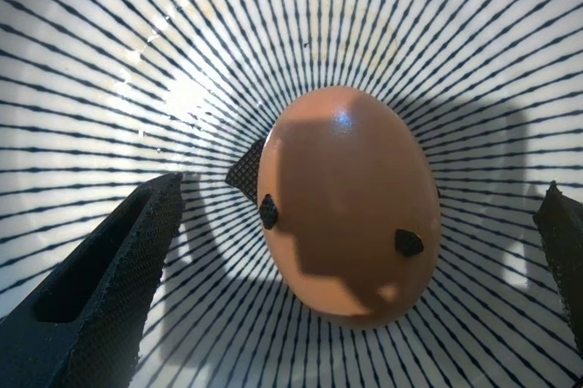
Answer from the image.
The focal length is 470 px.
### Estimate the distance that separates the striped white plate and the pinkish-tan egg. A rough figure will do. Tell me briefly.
It comes to 86mm.

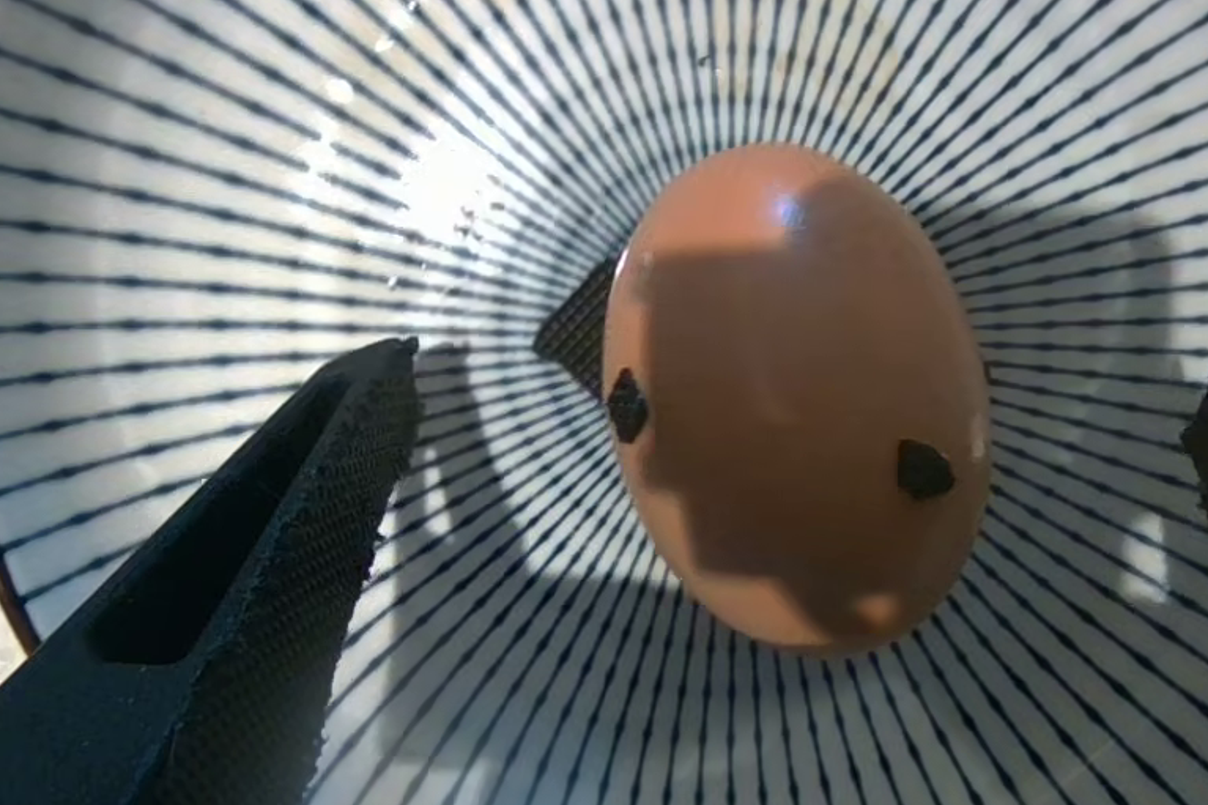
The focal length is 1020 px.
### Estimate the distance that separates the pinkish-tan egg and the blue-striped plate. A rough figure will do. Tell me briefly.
It comes to 79mm.

